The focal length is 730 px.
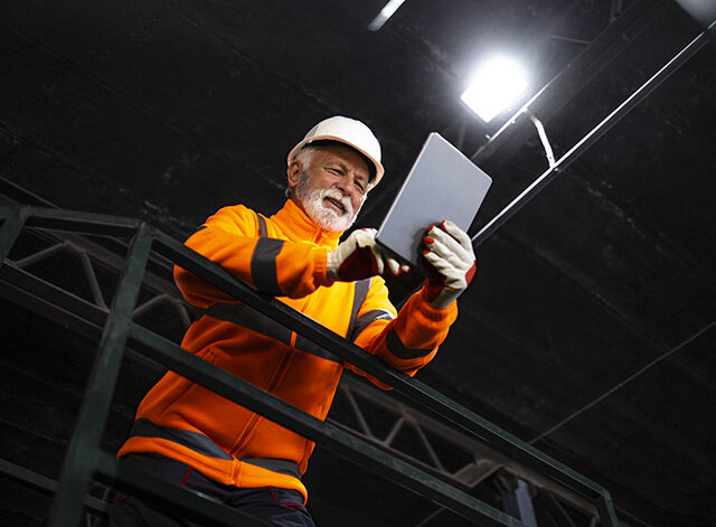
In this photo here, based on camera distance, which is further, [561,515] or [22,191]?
[561,515]

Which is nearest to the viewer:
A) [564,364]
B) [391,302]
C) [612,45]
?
[391,302]

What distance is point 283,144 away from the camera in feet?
17.5

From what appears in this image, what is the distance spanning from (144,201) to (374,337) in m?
3.90

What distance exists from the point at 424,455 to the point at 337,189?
5.74m

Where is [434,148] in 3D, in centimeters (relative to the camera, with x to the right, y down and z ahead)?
(21, -32, 199)

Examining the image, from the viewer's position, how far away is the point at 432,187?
1995 millimetres

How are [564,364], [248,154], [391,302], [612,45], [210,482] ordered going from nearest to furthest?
[210,482] < [391,302] < [612,45] < [248,154] < [564,364]

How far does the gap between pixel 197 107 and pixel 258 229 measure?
3042 millimetres

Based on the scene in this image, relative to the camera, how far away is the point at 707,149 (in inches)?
203

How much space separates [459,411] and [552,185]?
3.69 m

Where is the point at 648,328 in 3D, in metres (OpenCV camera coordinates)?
(2.45, 0.55, 6.14)

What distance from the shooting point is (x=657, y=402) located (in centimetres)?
670

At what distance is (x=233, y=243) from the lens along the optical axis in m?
2.00

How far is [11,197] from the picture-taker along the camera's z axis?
563 cm

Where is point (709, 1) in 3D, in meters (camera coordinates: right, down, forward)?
(2.10, -1.57, 4.36)

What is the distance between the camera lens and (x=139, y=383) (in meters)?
6.82

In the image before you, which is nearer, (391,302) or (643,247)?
(391,302)

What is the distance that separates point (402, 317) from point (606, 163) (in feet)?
12.0

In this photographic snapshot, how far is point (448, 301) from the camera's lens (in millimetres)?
2051

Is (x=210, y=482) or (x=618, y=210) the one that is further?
(x=618, y=210)

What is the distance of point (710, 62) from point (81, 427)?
4.84m

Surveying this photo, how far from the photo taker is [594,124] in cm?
512
